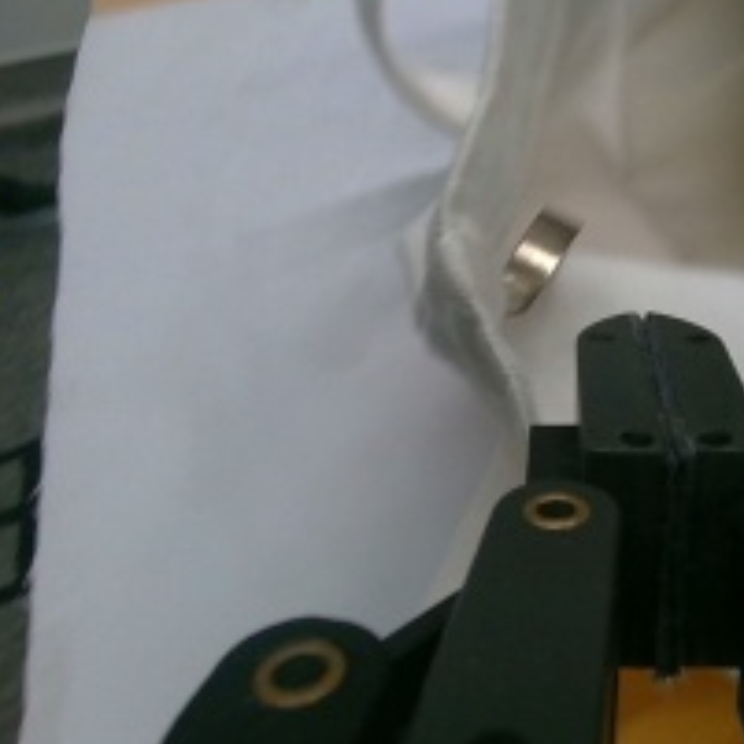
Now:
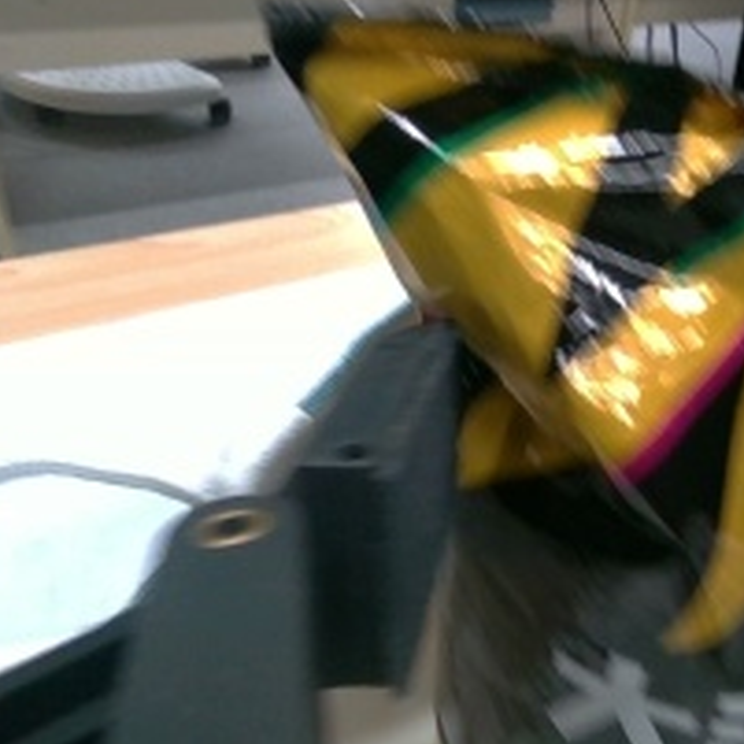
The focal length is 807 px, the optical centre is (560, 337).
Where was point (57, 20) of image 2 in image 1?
out of view
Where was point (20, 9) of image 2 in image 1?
out of view
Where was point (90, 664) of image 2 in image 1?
on the gripper
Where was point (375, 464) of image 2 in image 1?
on the gripper
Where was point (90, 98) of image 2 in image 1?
out of view
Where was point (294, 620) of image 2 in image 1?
on the gripper
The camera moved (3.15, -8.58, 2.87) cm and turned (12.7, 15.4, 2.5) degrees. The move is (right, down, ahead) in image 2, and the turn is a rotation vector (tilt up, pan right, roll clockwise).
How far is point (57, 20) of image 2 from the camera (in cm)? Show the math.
Same point in image 1: out of view, so can't triangulate
Depth ≈ 115.1 cm
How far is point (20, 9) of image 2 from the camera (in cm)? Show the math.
Same point in image 1: out of view, so can't triangulate
Depth ≈ 112.0 cm
